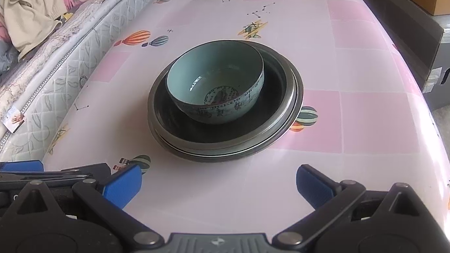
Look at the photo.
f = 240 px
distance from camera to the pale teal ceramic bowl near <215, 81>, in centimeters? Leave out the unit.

32.4

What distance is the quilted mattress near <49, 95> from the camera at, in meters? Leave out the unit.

0.617

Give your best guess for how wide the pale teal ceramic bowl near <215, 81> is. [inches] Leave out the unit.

4.4

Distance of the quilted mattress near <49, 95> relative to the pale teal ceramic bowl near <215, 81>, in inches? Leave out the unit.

23.3

